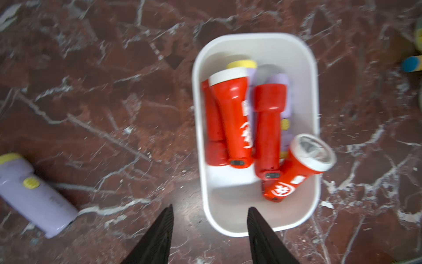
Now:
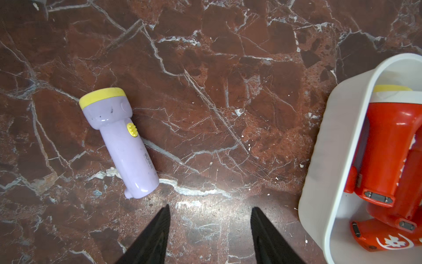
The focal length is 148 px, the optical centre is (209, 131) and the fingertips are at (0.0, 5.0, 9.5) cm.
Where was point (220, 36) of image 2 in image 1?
[87, 74]
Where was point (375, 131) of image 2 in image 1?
[221, 109]
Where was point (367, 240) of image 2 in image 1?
[269, 194]
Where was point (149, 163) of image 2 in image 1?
[58, 203]
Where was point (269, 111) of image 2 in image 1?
[155, 119]
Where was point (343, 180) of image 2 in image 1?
[201, 159]
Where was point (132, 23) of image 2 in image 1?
[7, 94]
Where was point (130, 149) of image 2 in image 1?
[32, 199]
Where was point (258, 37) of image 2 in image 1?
[120, 61]
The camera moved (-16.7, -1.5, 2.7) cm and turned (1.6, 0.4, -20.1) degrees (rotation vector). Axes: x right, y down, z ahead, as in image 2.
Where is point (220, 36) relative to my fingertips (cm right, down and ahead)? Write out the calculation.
Same point in image 1: (87, 74)
Lens distortion: small
With the camera's turn undone = (87, 74) rotated by (-1.6, -0.4, 20.1) degrees = (113, 40)
Disparity in x = 113 - 220 = -107 px
Pixels from centre = 113 - 209 = -96 px
Depth = (focal length · move right - pixels from centre · move ahead) / disparity = (148 · (-16.7) - (-96) · 2.7) / (-107) = (-2471.6 - (-259.2)) / (-107) = -2212.4 / (-107) = 20.7 cm
Right of the camera ≈ 1.4 cm
Down from the camera ≈ -12.4 cm
Offset = (right, down, depth) - fingertips = (1.4, -12.4, 20.7) - (0.0, 5.0, 9.5) = (1.4, -17.4, 11.2) cm
Would the fingertips close on that exact spot? no
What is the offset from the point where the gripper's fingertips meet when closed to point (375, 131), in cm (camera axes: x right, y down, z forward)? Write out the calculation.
Same point in image 1: (221, 109)
Lens distortion: small
With the camera's turn undone = (221, 109) rotated by (-1.6, -0.4, 20.1) degrees = (226, 118)
Disparity in x = 226 - 375 = -149 px
Pixels from centre = 226 - 209 = 17 px
Depth = (focal length · move right - pixels from centre · move ahead) / disparity = (148 · (-16.7) - 17 · 2.7) / (-149) = (-2471.6 - 45.9) / (-149) = -2517.5 / (-149) = 16.9 cm
Right of the camera = (x - centre x) · depth / focal length = (375 - 209) · 16.9 / 148 = 19.0 cm
Down from the camera = (y - centre y) · depth / focal length = (131 - 131) · 16.9 / 148 = 0.0 cm
Offset = (right, down, depth) - fingertips = (19.0, 0.0, 16.9) - (0.0, 5.0, 9.5) = (19.0, -5.0, 7.4) cm
Would the fingertips close on that exact spot? no
